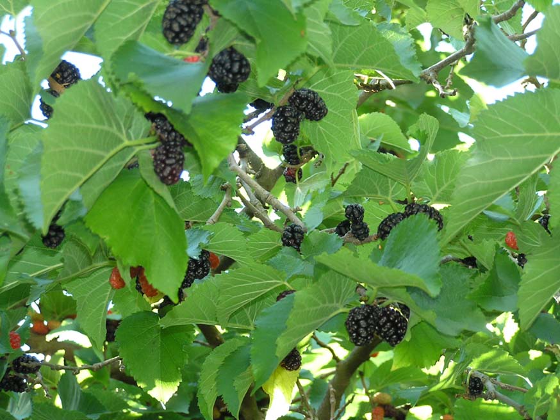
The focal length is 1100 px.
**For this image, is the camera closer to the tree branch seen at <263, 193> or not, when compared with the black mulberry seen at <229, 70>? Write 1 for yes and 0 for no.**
0

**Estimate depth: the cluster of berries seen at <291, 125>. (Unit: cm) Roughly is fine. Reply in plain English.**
The distance between the lens and the cluster of berries seen at <291, 125> is 63 centimeters.

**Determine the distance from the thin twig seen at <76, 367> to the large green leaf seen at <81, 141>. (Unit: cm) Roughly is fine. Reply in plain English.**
The thin twig seen at <76, 367> and the large green leaf seen at <81, 141> sit about 35 centimeters from each other.

